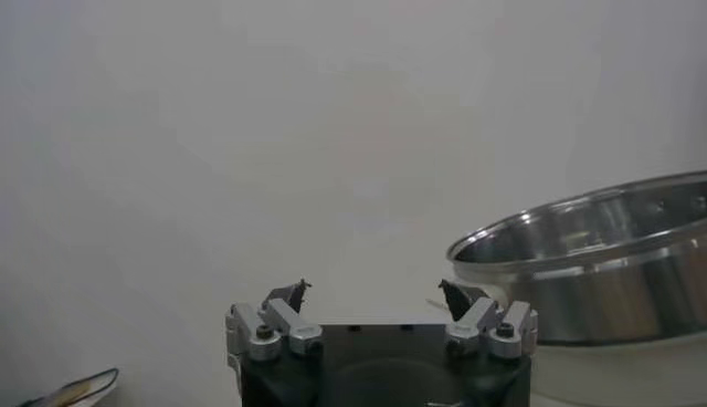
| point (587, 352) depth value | 10.9 inches |
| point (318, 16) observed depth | 25.5 inches |
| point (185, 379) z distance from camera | 26.5 inches |
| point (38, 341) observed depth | 25.6 inches |
